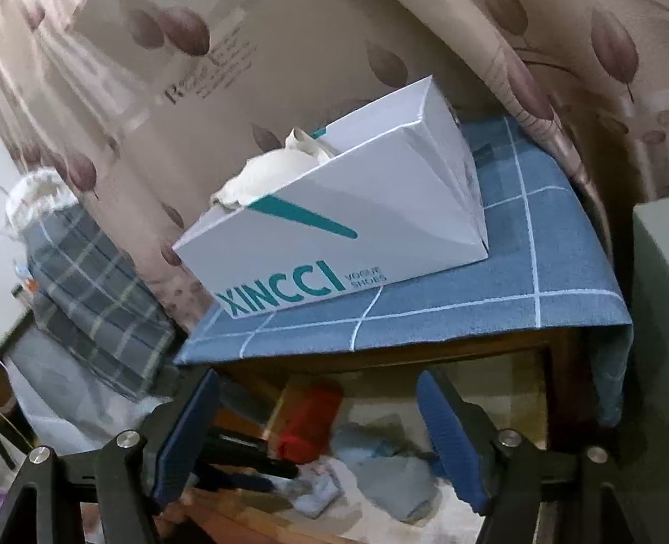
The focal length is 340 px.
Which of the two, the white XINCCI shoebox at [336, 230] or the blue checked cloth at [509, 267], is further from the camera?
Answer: white XINCCI shoebox
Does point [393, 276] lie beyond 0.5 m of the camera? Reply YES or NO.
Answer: NO.
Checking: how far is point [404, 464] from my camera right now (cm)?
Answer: 33.3
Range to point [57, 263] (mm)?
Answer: 884
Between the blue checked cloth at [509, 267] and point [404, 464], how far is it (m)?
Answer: 0.258
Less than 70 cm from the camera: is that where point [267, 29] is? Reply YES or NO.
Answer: YES.
